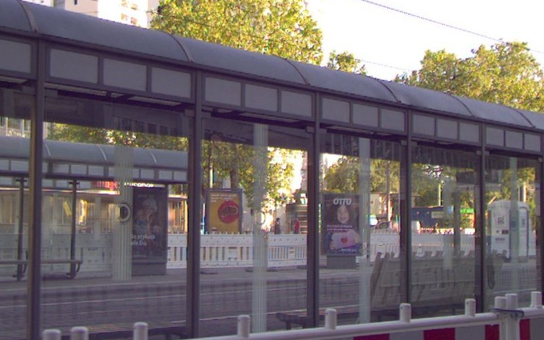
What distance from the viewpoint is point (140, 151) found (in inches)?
596

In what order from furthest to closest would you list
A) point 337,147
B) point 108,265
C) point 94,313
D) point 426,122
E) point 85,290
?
point 85,290
point 94,313
point 337,147
point 426,122
point 108,265

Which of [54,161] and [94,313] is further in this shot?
[54,161]

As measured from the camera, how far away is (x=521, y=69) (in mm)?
68785

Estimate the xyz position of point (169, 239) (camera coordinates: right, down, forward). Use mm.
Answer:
(-2804, 1825, 17833)

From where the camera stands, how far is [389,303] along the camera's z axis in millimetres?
7290

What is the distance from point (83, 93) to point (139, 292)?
7.48 metres

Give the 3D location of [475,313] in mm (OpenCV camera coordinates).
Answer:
(2359, 1632, 8112)

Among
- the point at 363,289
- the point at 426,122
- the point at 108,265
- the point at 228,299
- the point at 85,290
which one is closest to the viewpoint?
the point at 108,265

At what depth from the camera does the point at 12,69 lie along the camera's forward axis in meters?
4.46

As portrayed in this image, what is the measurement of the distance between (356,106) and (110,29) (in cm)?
269

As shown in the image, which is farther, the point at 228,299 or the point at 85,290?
the point at 85,290

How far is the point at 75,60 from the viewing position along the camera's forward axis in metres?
4.77

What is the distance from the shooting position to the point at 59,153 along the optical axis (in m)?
13.7

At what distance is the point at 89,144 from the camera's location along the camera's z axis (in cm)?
1435

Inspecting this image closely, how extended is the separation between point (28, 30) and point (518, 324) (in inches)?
281

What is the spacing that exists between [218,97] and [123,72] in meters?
0.95

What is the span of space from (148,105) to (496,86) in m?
54.0

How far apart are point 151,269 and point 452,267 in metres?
10.0

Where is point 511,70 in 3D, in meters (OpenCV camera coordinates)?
(21.55, -8.64, 64.34)

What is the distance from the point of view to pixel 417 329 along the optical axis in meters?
8.51

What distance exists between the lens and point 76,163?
13906mm

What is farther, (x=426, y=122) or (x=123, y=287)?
(x=123, y=287)
